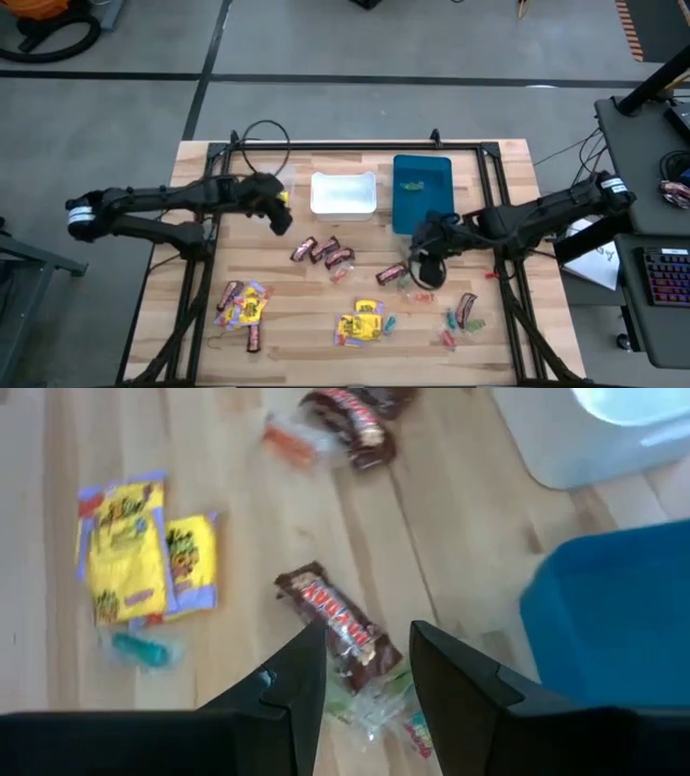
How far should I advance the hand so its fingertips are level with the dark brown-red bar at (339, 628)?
106 millimetres ahead.
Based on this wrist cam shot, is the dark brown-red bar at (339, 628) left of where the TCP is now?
Yes
